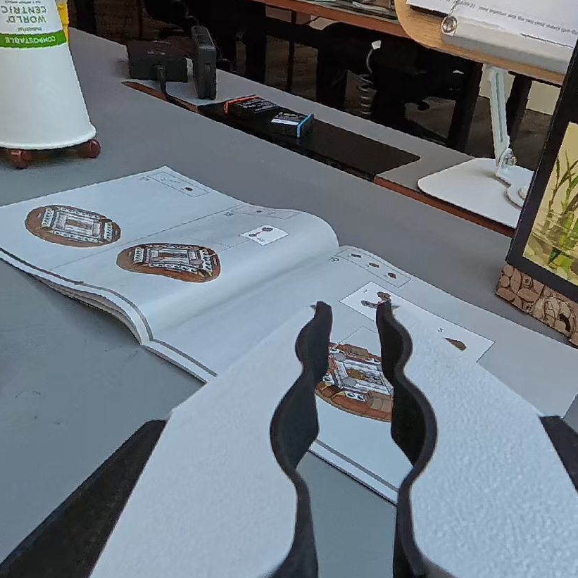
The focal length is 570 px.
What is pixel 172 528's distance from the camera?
0.246 ft

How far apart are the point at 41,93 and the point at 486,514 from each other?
49.3cm

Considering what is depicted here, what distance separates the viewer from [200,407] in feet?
0.32

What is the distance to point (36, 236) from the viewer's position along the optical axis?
40.2cm

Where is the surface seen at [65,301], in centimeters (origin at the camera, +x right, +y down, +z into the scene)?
(-12.3, 1.1, 33.9)

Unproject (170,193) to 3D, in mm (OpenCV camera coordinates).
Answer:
(-90, -70, 479)

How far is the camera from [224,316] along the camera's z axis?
0.33m

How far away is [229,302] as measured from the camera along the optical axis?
34.8cm

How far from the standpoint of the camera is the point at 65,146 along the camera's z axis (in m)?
0.50

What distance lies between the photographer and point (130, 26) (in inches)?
188.38

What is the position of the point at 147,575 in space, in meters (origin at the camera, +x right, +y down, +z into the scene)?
(-0.017, 0.036, 0.069)

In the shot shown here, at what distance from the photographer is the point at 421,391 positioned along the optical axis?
0.10m

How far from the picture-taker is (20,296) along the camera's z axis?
0.34m
